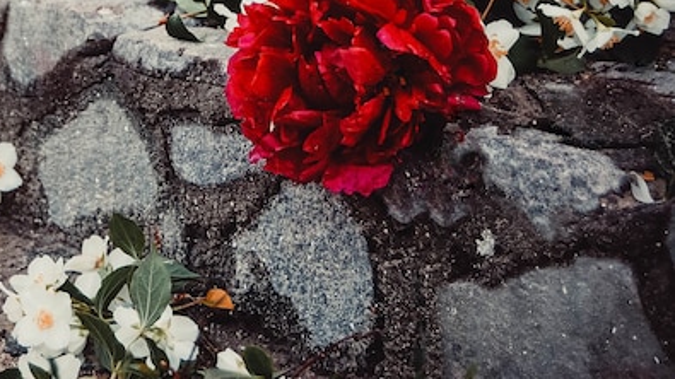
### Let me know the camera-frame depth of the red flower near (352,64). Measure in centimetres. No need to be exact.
85

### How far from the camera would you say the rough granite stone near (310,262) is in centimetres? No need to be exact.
96

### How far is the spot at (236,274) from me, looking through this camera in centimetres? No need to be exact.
99

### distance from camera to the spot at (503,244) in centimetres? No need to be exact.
91

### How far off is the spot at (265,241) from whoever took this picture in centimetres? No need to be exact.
98

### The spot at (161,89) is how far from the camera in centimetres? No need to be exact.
102

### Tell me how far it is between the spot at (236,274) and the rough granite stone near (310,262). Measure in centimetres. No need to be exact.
5

